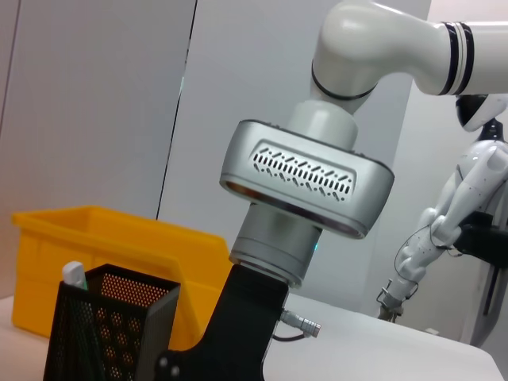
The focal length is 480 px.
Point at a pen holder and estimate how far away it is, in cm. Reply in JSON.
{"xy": [107, 329], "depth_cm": 35.5}
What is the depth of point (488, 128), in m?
1.945
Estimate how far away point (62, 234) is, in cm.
47.7
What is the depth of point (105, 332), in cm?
35.5
